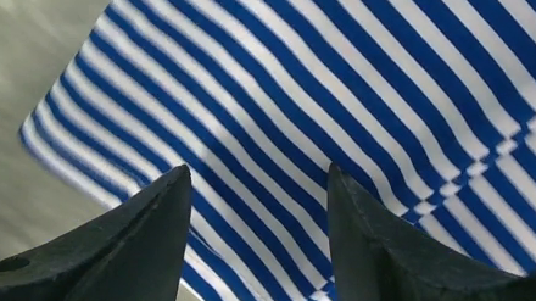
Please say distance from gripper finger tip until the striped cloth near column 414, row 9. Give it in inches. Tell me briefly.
Roughly 2.7 inches.

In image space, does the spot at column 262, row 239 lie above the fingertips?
No.

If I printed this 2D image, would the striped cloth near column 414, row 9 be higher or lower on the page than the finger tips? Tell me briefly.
In the 2D image, the striped cloth near column 414, row 9 appears higher than the finger tips.

